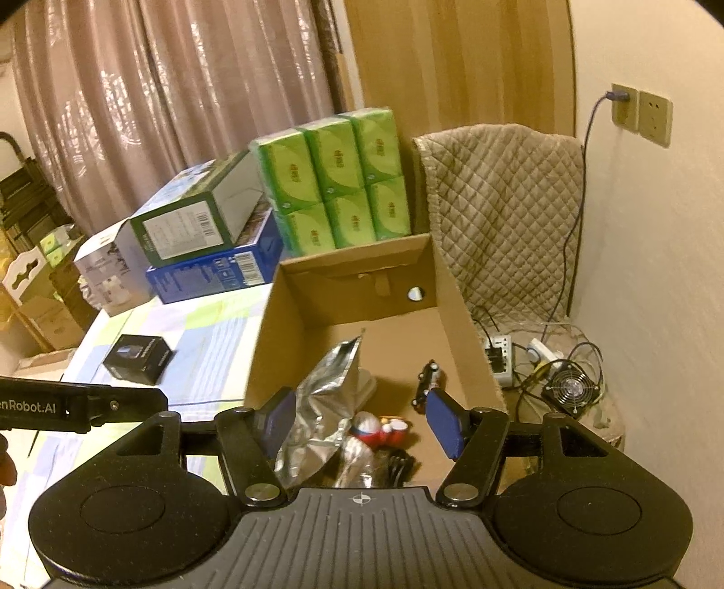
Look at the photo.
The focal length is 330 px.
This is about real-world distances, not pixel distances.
distance from the spot at pixel column 499, row 425 to the spot at pixel column 96, row 262 - 82 cm
deeper of the spot at pixel column 496, row 255 and the spot at pixel column 330, row 306 - The spot at pixel column 496, row 255
d_depth(the spot at pixel column 80, row 319, the spot at pixel column 96, row 262) - 48 cm
distance from the spot at pixel column 496, row 255 to the spot at pixel column 356, row 442 - 61 cm
camera-to-spot at pixel column 356, row 442 distance - 31 cm
real distance the spot at pixel column 80, row 319 to the spot at pixel column 550, row 110 - 175 cm
the spot at pixel column 550, row 110 z distance from camera - 58 cm
